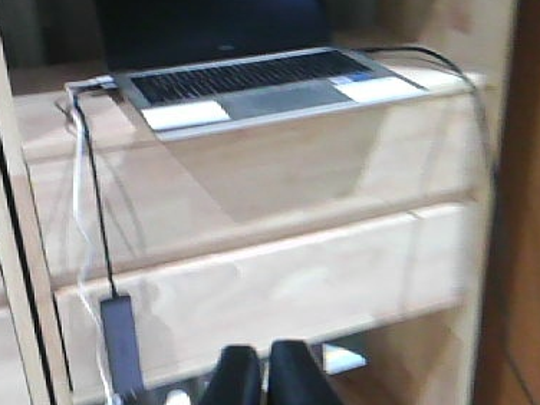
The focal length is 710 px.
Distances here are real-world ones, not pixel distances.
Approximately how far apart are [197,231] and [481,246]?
40.5 centimetres

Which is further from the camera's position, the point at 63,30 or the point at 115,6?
the point at 63,30

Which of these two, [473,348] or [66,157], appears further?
[473,348]

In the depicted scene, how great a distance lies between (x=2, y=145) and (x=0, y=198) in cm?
5.3

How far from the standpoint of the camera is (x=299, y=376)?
0.103m

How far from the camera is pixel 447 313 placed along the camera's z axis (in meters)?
1.097

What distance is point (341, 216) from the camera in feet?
2.853

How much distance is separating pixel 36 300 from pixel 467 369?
2.178ft

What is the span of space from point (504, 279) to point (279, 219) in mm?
494

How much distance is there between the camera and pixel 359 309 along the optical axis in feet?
3.060

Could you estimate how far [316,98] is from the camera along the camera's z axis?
0.769 m

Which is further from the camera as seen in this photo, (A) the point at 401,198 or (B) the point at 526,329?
(B) the point at 526,329

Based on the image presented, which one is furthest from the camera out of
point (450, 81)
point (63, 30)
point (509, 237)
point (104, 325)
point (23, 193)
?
point (509, 237)

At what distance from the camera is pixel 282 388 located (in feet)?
0.332

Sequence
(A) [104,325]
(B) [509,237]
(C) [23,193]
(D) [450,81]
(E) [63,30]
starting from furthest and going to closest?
1. (B) [509,237]
2. (E) [63,30]
3. (D) [450,81]
4. (A) [104,325]
5. (C) [23,193]

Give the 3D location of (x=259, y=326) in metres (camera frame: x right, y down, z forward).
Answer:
(-0.013, 0.156, 0.884)

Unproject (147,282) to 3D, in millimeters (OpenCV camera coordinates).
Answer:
(-139, 91, 799)

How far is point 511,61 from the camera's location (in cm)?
103.1

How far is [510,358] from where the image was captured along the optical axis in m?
1.184

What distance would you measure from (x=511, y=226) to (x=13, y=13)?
796mm

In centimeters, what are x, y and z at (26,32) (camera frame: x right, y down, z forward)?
(-33.8, -23.6, 99.2)

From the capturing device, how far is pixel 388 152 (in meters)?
0.860

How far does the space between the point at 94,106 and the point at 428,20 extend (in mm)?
478
